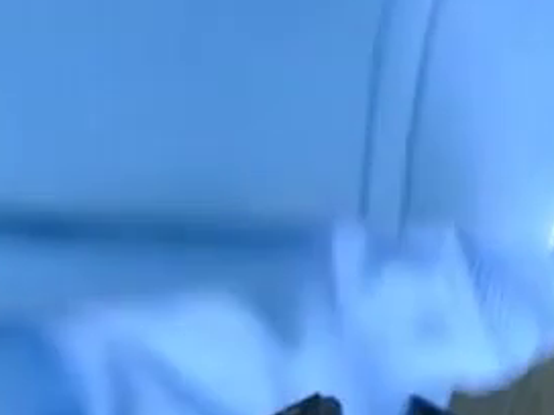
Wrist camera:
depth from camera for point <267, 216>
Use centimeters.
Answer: 16.4 centimetres
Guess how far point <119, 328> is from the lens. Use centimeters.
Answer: 17.1 centimetres
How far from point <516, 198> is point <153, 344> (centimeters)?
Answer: 7.0 centimetres
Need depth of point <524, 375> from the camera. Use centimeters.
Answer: 16.6 centimetres
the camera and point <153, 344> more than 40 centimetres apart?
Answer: Nope
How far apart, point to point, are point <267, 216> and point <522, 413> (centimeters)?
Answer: 6.1 centimetres
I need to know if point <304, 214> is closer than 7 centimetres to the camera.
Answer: Nope
